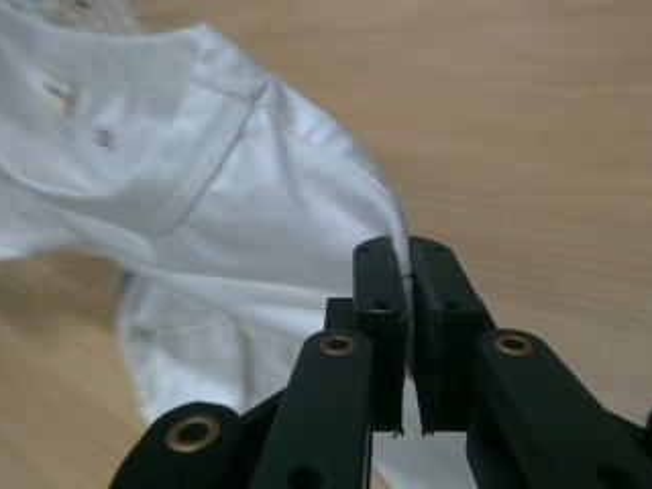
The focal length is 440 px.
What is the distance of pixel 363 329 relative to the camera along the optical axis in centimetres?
7.5

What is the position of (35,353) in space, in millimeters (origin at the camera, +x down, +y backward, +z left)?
(61, -258, 161)

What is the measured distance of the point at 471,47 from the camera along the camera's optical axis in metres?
0.284

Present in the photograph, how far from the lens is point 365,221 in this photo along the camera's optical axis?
13.6 cm

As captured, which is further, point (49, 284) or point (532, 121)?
point (49, 284)

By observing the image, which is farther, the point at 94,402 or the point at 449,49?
the point at 449,49

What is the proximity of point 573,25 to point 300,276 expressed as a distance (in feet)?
0.794

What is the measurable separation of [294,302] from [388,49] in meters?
0.240

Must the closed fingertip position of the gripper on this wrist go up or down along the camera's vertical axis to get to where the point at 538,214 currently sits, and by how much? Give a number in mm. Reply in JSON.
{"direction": "up", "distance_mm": 19}

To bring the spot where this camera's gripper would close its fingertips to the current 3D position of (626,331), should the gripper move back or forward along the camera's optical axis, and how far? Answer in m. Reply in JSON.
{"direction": "forward", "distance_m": 0.034}

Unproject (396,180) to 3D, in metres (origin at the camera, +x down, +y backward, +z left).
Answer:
(-0.034, -0.234, -0.038)

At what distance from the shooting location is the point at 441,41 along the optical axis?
30.2cm

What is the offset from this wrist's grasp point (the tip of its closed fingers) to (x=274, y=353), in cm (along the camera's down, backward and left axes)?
(4.0, -7.8, 3.9)

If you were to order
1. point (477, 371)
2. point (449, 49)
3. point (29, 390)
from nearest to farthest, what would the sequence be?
point (477, 371), point (29, 390), point (449, 49)

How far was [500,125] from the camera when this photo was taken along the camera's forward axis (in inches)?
9.08

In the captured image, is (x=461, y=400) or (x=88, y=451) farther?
(x=88, y=451)

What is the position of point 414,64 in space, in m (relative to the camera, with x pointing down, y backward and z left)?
(-0.123, -0.297, -0.061)

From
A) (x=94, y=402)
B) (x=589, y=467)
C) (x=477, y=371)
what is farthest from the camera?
(x=94, y=402)

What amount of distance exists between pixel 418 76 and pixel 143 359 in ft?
0.763

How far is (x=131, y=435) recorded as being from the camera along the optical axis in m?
0.199

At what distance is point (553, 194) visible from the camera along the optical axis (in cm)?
19.1

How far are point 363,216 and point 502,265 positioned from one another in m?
0.077

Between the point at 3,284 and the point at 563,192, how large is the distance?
352mm

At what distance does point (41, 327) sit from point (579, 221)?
0.293 m

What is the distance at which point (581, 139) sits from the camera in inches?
8.02

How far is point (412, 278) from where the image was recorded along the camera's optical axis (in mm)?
96

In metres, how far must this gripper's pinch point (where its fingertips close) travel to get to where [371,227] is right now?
0.026
